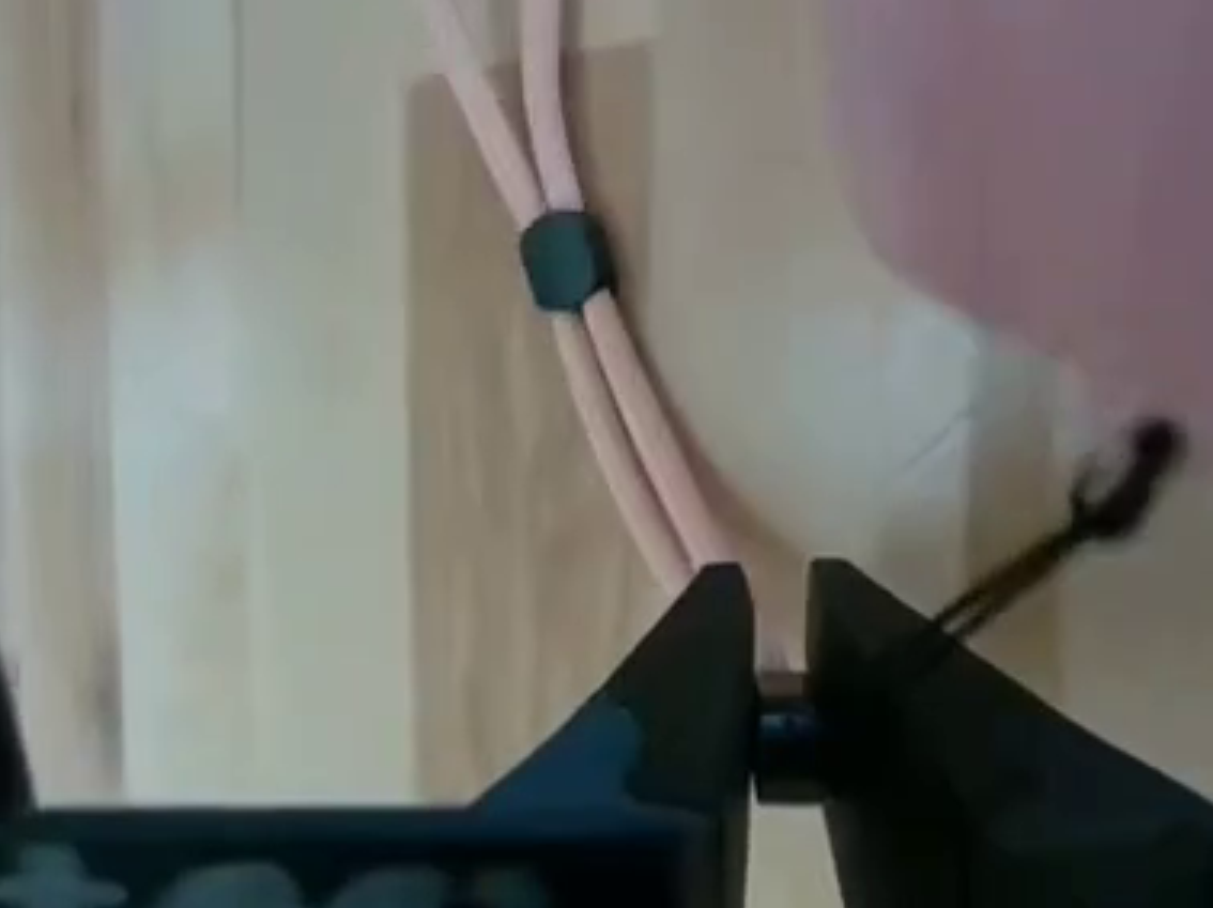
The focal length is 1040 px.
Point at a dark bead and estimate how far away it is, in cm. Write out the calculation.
Pixel: (569, 261)
Edge pixels: (551, 209), (583, 307)
Size in the image = √((583 - 551)² + (307 - 209)²) = 103 px
True size ≈ 1.4 cm
Distance = focal length × true size / size in the image = 1040 × 1.4 / 103 = 14.1 cm
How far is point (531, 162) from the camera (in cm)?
14.6
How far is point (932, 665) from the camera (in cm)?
8.0
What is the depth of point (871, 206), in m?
0.122
